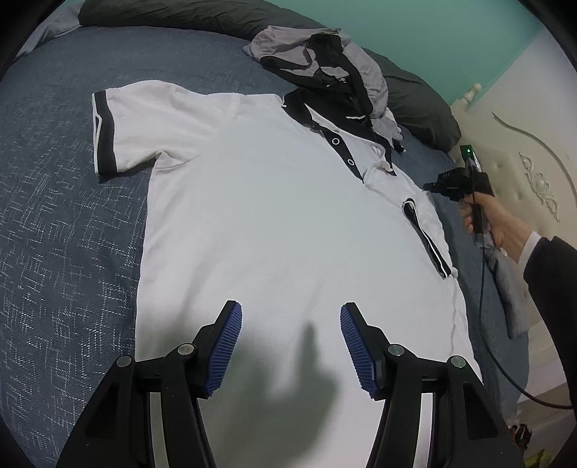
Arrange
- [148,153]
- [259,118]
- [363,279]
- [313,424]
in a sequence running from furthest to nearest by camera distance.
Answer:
1. [259,118]
2. [363,279]
3. [148,153]
4. [313,424]

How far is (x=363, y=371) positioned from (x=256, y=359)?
7.5 centimetres

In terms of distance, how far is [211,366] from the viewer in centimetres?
6.8

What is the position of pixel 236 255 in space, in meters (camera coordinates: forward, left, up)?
(0.158, 0.037, -0.015)

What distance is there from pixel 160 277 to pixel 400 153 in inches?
25.64

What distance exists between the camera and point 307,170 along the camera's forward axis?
0.26 m

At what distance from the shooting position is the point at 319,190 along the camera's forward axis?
247 mm

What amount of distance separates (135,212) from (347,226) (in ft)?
0.67

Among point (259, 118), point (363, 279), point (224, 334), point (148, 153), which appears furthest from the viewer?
point (259, 118)

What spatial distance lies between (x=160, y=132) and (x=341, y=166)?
9.41 inches

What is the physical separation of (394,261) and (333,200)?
0.10m

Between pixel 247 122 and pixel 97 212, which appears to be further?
pixel 247 122

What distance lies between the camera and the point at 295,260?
17.9 cm

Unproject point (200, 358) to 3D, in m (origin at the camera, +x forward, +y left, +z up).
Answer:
(0.070, 0.033, -0.046)

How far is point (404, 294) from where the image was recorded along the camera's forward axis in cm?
22.5

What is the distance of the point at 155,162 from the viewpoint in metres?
0.17

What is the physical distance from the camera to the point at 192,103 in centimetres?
19.2

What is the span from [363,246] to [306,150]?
0.14 metres

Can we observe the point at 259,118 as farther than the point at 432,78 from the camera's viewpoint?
No

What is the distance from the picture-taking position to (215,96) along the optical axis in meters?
0.22

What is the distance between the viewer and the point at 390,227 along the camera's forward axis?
28.7 cm

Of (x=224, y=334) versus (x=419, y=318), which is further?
(x=419, y=318)

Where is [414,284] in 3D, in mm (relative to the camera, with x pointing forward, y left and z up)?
(246, -159, -62)
